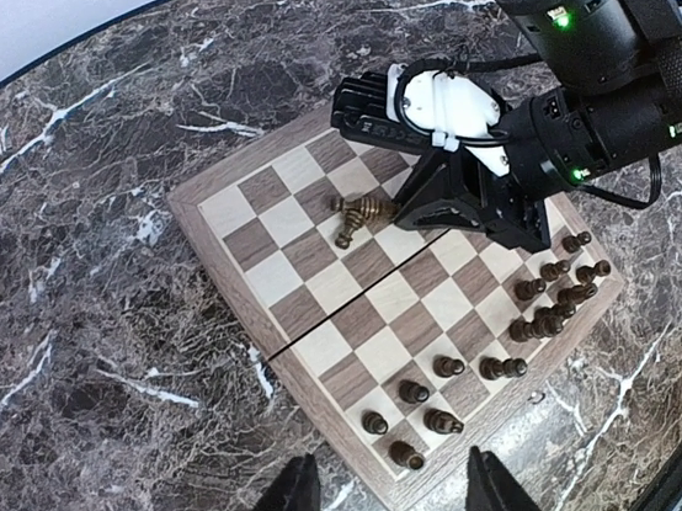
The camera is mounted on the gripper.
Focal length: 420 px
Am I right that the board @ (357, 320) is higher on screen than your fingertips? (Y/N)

Y

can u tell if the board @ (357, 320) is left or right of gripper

left

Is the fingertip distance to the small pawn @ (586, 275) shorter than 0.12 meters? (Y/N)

N

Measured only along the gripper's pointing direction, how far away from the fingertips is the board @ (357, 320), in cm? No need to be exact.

18 centimeters

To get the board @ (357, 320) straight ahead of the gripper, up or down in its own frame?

down

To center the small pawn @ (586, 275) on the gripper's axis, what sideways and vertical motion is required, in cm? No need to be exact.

right by 17 centimeters and down by 7 centimeters

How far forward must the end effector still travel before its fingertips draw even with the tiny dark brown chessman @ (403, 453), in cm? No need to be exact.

12 centimeters

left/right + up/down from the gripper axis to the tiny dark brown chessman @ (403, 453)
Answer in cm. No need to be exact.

right by 1 centimeter, down by 14 centimeters

